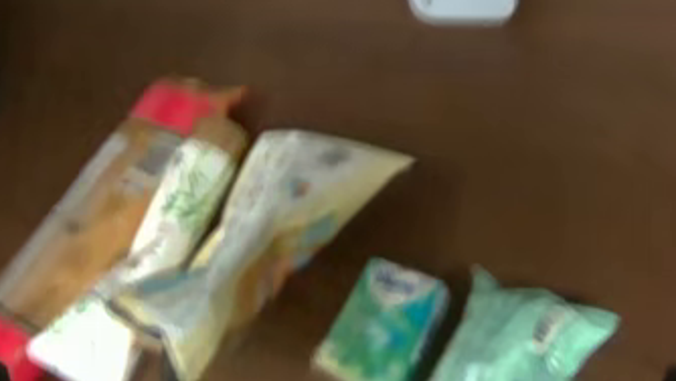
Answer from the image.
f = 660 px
How far does the green box at column 385, row 329 lie from the point of view of this shot in cm? Tell me briefly. Answer: Approximately 38.0cm.
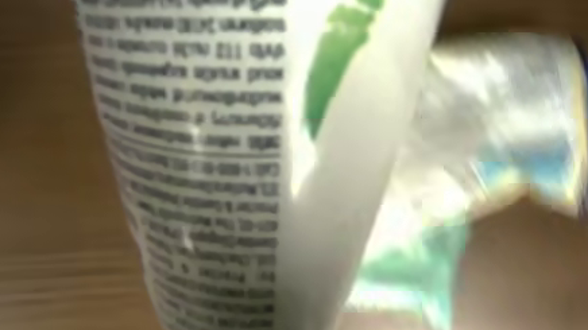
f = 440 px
How far does point column 451, row 7 lie from the point of view of this shot in cm? Tell me briefly. Answer: Approximately 34.4cm.
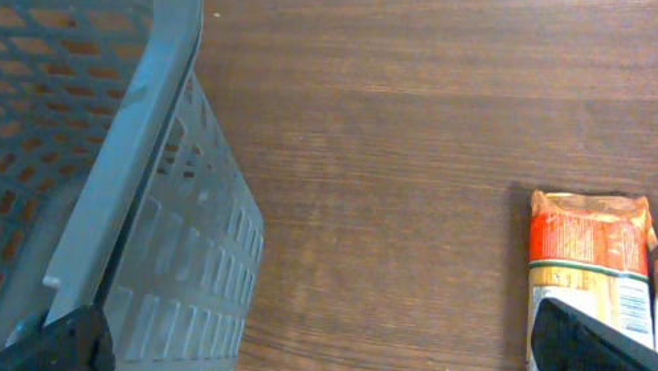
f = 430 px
How far does point column 547, row 211 lie from the point of view of this shot in cm? Tell me briefly. Answer: Approximately 36.0cm.
